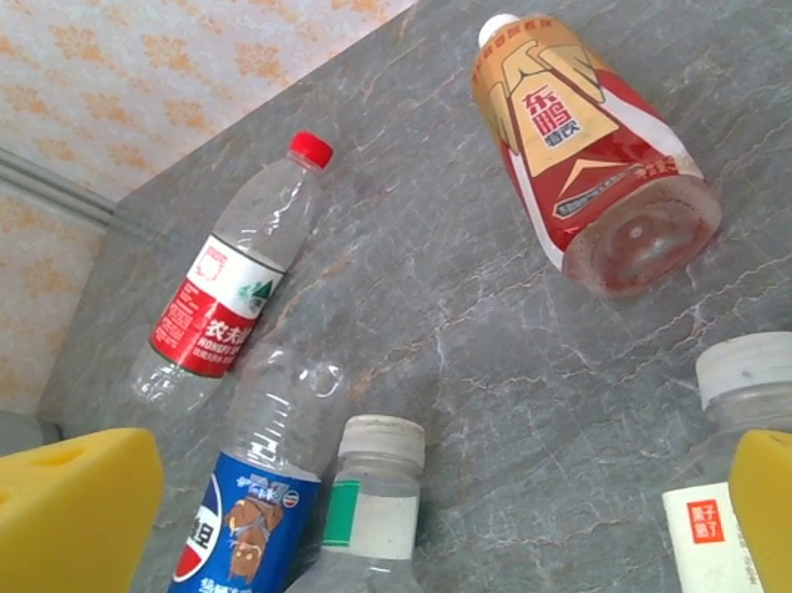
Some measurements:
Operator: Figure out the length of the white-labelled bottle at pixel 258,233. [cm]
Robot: 22.3 cm
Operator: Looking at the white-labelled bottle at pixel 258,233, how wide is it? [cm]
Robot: 6.1 cm
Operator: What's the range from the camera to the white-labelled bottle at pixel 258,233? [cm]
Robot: 41.7 cm
